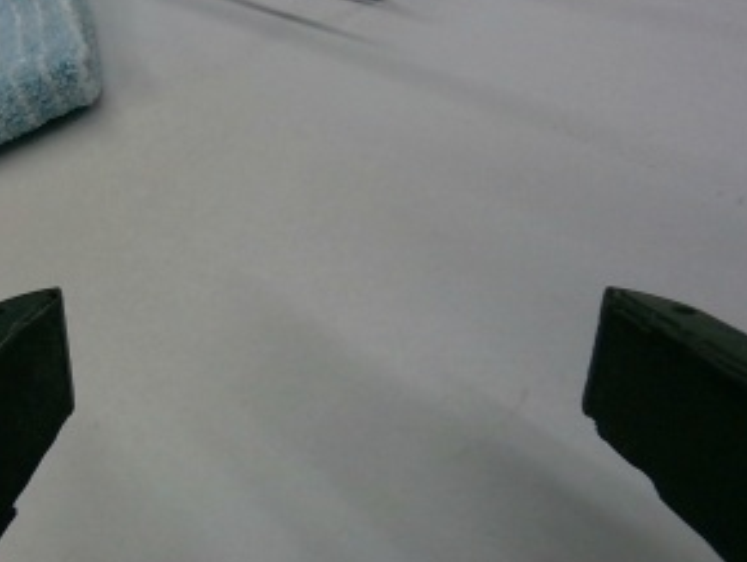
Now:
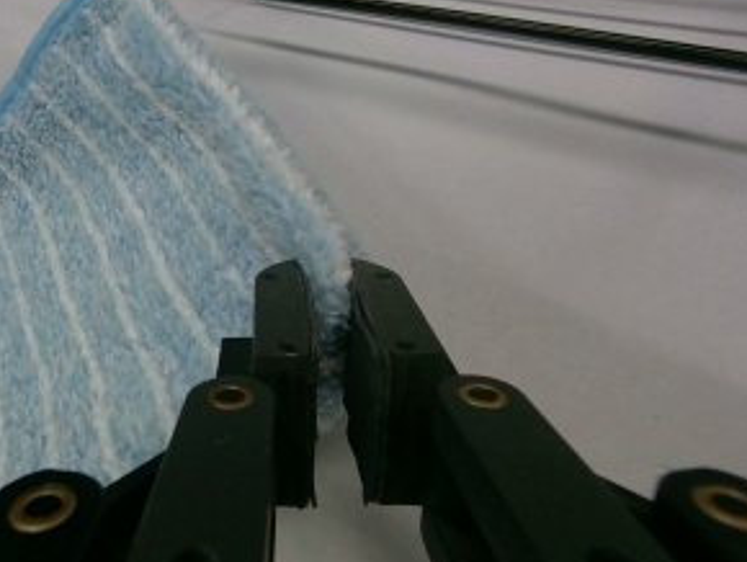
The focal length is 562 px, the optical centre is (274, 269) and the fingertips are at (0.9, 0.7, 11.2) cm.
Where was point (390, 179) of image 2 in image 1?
[140, 34]
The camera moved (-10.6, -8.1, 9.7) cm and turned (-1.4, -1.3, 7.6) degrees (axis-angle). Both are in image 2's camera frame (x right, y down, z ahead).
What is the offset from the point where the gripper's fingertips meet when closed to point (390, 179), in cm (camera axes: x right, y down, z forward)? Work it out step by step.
In image 1: (140, 34)
Lens distortion: small
With the camera's turn undone = (140, 34) rotated by (1.4, 1.3, -7.6) degrees = (121, 38)
Parallax in x = 121 − 390 = -269 px
Pixels from centre = 121 − 274 = -153 px
Depth = (focal length × move right − pixels from centre × move ahead) ÷ parallax = (562 × (-10.6) − (-153) × 9.7) ÷ (-269) = (-5957.2 − (-1484.1)) ÷ (-269) = -4473.1 ÷ (-269) = 16.6 cm
Right of the camera = (x − centre x) × depth ÷ focal length = (390 − 274) × 16.6 ÷ 562 = 3.4 cm
Down from the camera = (y − centre y) × depth ÷ focal length = (179 − 269) × 16.6 ÷ 562 = -2.7 cm
Offset = (right, down, depth) − fingertips = (3.4, -2.7, 16.6) − (0.9, 0.7, 11.2) = (2.5, -3.4, 5.4) cm
If I closed now, would that point be between the fingertips? no
